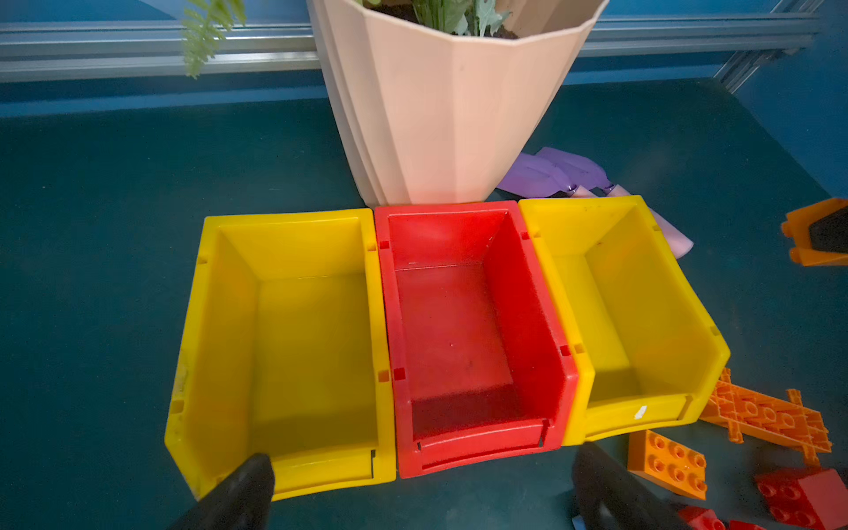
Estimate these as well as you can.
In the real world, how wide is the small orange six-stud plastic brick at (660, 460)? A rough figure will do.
About 34 mm.
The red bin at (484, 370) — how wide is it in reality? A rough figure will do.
About 118 mm.
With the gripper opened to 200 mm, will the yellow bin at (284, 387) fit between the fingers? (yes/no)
Yes.
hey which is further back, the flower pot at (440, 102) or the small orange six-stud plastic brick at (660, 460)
The small orange six-stud plastic brick.
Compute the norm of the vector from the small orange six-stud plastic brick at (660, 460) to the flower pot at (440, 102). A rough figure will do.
About 294 mm.
